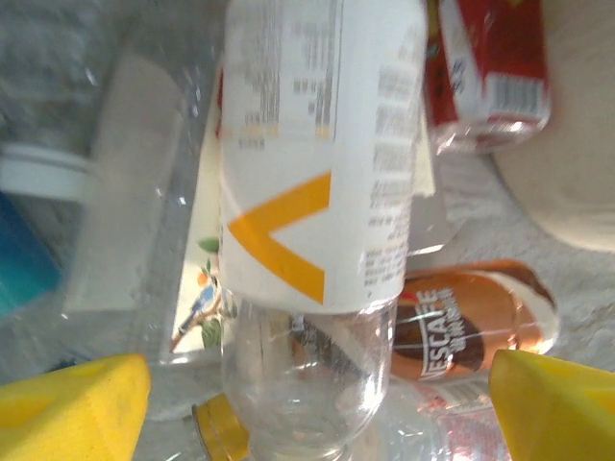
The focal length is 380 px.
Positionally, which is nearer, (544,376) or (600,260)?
(544,376)

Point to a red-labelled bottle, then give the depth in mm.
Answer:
(490,67), 175 mm

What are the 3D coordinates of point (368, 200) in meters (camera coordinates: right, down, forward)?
(0.016, -0.009, 0.108)

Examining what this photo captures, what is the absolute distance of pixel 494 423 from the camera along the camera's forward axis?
0.638 ft

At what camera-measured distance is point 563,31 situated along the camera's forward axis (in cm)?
18.8

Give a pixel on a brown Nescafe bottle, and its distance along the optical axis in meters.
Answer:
[471,322], 0.183 meters

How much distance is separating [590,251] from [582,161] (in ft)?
0.403

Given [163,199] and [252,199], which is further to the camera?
[163,199]

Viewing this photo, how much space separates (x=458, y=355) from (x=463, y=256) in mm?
86

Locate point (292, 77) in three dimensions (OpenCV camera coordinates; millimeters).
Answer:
(-5, -42, 102)

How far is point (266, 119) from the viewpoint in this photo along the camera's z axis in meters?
0.106

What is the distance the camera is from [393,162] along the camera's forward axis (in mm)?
111

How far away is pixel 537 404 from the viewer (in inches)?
2.91

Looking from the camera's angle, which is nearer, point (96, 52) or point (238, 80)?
point (238, 80)

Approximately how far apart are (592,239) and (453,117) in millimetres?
146

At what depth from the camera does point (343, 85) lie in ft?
0.332

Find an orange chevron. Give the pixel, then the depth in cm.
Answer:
(307,192), 10.5 cm

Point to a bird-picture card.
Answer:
(203, 298)

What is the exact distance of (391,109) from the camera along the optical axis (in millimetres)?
106

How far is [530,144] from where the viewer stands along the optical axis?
0.223 metres

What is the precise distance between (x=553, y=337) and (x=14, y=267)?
0.254 metres
